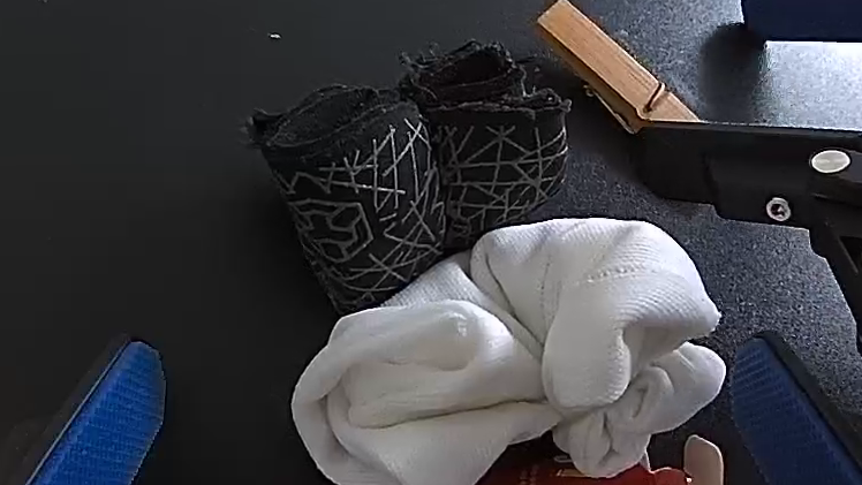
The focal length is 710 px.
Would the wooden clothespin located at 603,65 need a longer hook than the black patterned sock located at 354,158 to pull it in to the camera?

yes

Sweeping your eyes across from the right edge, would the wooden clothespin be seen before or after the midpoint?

before

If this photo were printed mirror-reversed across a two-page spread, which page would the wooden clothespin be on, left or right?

left

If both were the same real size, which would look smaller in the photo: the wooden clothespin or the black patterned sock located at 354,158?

the wooden clothespin

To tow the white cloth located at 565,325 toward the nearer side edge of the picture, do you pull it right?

yes

